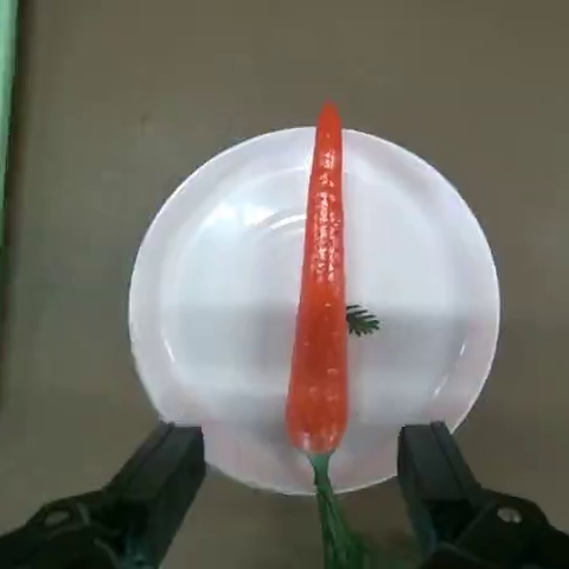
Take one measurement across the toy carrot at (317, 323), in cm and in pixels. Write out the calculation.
Physical size ≈ 15.7 cm
Opposite edges: (317, 128), (317, 454)
Size in pixels = 454 - 128 = 326 px
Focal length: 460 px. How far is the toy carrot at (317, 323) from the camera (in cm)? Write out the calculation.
Depth = focal length × physical size / size in pixels = 460 × 15.7 / 326 = 22.2 cm
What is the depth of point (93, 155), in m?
0.233
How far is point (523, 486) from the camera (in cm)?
25.3
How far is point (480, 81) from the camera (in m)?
0.243
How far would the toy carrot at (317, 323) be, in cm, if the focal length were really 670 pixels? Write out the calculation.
Depth = focal length × physical size / size in pixels = 670 × 15.7 / 326 = 32.3 cm
